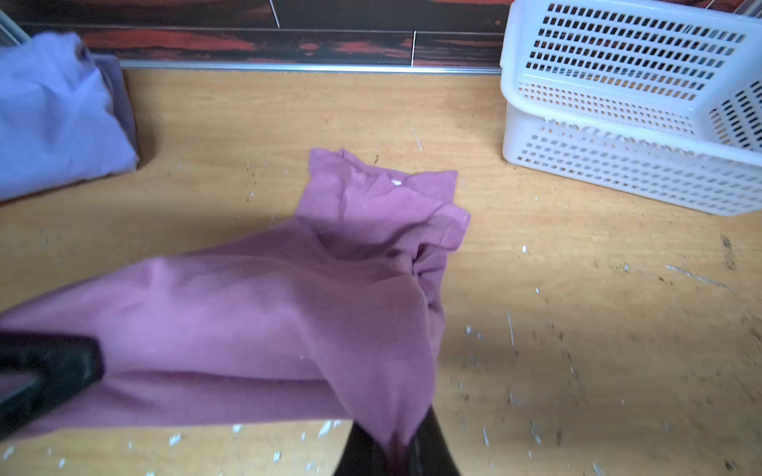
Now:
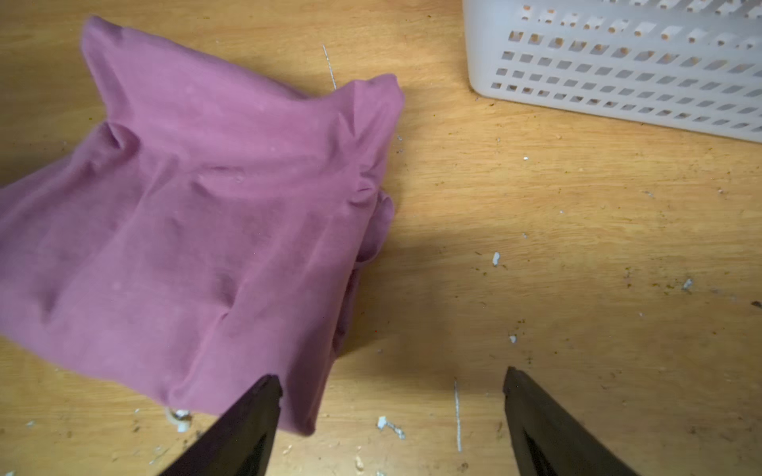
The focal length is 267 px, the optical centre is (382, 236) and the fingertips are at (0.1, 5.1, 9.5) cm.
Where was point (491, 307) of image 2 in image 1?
[524, 273]
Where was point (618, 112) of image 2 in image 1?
[584, 178]
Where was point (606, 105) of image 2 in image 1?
[577, 174]
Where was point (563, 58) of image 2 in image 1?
[557, 149]
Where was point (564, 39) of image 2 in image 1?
[558, 140]
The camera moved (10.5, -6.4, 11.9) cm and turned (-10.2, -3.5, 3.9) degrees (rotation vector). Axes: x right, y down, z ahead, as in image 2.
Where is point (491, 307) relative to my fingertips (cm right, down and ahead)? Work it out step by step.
In image 1: (524, 273)
Lens distortion: small
With the camera's turn undone = (524, 273) rotated by (10.2, 3.5, -3.9) degrees = (545, 215)
Disparity in y = 215 - 307 = -92 px
Pixels from centre = 215 - 236 = -21 px
Depth = (focal length · move down - pixels from centre · move ahead) / disparity = (267 · (-6.4) - (-21) · 11.9) / (-92) = (-1708.8 - (-249.9)) / (-92) = -1458.9 / (-92) = 15.9 cm
Right of the camera ≈ 6.5 cm
Down from the camera ≈ 3.9 cm
Offset = (right, down, depth) - fingertips = (6.5, 3.9, 15.9) - (0.1, 5.1, 9.5) = (6.4, -1.2, 6.4) cm
Would the fingertips close on that exact spot? no
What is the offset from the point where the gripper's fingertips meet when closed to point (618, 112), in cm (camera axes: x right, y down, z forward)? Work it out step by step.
In image 1: (584, 178)
Lens distortion: small
With the camera's turn undone = (584, 178) rotated by (10.2, 3.5, -3.9) degrees = (619, 105)
Disparity in y = 105 - 112 = -7 px, too small to triangulate
Depth by eye ≈ 18.1 cm
Right of the camera ≈ 16.0 cm
Down from the camera ≈ -7.8 cm
Offset = (right, down, depth) - fingertips = (16.0, -7.8, 18.1) - (0.1, 5.1, 9.5) = (15.9, -12.9, 8.6) cm
Would the fingertips close on that exact spot? no
